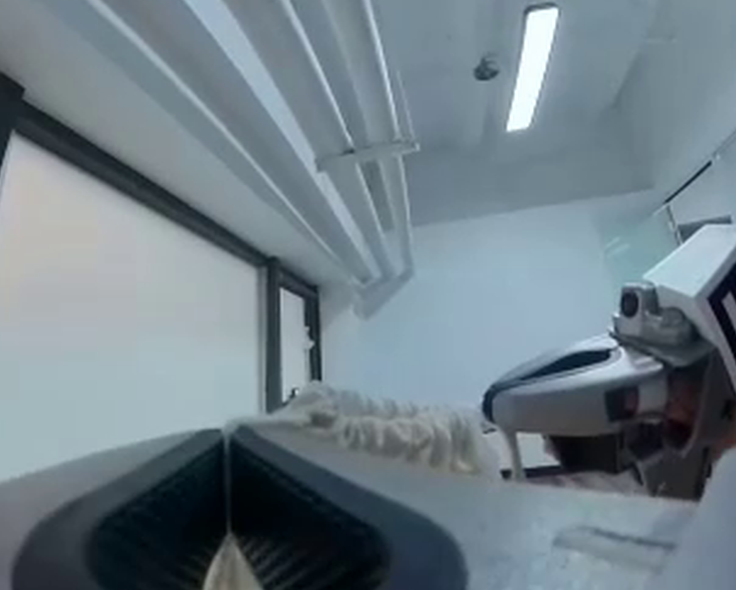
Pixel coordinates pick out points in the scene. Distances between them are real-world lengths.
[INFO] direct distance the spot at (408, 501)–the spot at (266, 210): 1.46 meters
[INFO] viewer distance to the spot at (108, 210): 0.89 meters
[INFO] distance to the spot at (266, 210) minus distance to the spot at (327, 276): -1.30 meters
